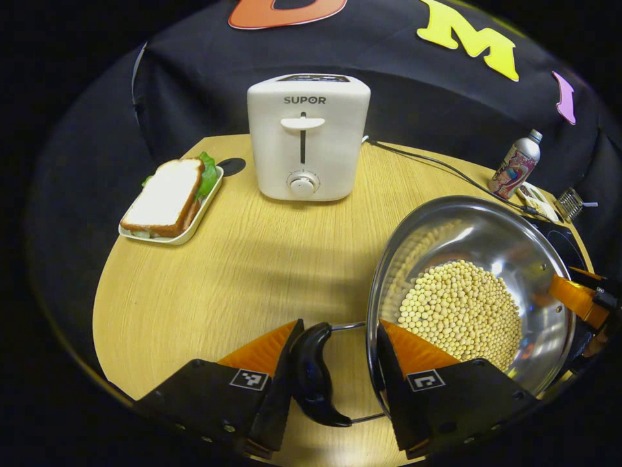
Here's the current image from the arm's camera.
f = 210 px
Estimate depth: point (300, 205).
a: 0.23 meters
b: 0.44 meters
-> a
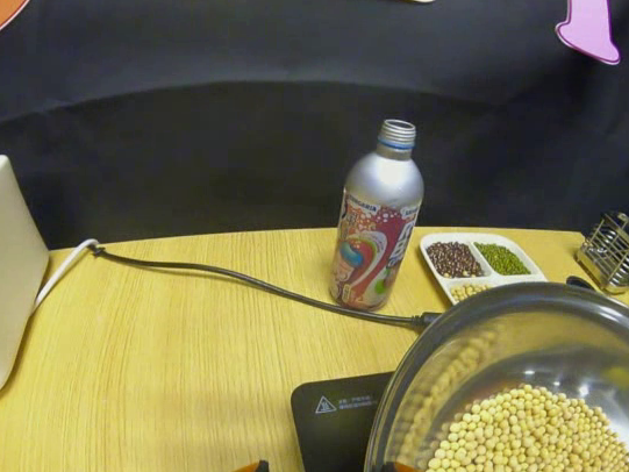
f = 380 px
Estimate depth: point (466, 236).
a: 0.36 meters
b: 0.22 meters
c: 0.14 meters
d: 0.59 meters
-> a
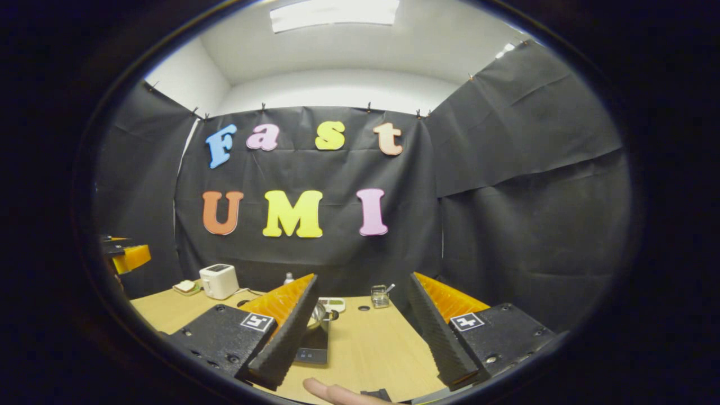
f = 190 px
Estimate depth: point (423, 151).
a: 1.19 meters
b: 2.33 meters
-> a
